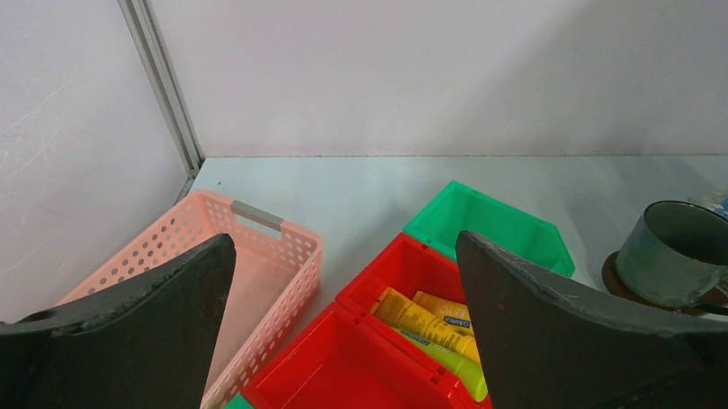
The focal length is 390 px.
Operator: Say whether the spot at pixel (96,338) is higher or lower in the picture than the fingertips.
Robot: Lower.
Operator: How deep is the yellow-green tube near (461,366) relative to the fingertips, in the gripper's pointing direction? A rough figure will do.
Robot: 3 cm.
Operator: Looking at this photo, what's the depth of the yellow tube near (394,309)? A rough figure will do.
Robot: 45 cm.
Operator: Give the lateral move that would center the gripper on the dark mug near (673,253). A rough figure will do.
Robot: Right 33 cm.
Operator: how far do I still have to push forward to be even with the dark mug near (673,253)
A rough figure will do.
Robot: 12 cm.
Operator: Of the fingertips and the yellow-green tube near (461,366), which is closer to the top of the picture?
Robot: The fingertips.
